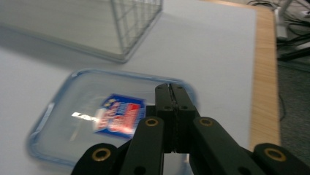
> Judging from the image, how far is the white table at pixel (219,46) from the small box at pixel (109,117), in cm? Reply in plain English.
About 19.5 cm, straight-line.
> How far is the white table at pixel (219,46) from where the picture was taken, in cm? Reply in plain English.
Its depth is about 25.0 cm.
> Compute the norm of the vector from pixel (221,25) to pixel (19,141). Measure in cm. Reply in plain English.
I'd say 33.4 cm.
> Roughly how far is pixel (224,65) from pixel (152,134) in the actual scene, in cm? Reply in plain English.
Estimated: 19.9 cm.
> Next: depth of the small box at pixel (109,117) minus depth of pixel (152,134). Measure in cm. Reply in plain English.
I'd say 12.0 cm.
